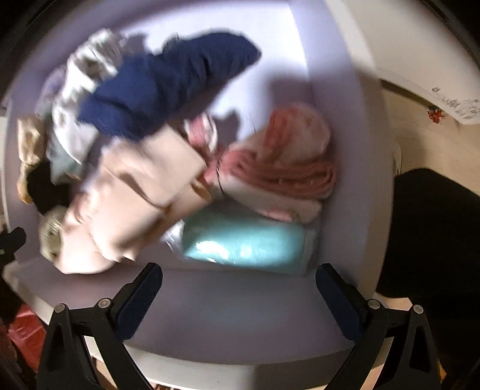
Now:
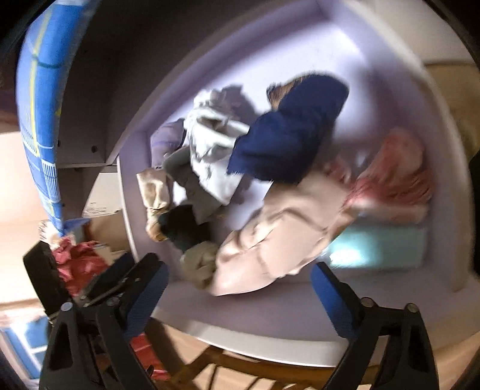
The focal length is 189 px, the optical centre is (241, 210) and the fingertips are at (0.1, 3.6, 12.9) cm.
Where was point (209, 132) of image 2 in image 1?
[80, 74]
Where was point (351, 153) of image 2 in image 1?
[234, 126]
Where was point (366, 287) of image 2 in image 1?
[224, 288]
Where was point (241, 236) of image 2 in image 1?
[79, 203]
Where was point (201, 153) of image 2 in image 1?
[65, 98]
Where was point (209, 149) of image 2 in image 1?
[77, 96]
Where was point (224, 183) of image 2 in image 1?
[76, 135]
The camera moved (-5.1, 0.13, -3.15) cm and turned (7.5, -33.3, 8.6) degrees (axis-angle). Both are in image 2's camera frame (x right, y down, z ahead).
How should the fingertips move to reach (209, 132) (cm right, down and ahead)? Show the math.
Same point in image 1: (80, 74)
Lens distortion: too large to triangulate
Depth ≈ 24.0 cm
Right of the camera ≈ -4.4 cm
Down from the camera ≈ -10.6 cm
From the fingertips = (right, down, depth) - fingertips = (-4.4, -10.6, 24.0) - (0.1, 3.6, 12.9) = (-4.5, -14.2, 11.1) cm
Between the fingers? no
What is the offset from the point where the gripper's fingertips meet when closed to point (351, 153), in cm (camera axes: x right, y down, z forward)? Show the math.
Same point in image 1: (234, 126)
Lens distortion: too large to triangulate
Depth ≈ 19.5 cm
Right of the camera ≈ 13.4 cm
Down from the camera ≈ -6.9 cm
From the fingertips = (right, down, depth) - fingertips = (13.4, -6.9, 19.5) - (0.1, 3.6, 12.9) = (13.3, -10.5, 6.6) cm
Between the fingers? no
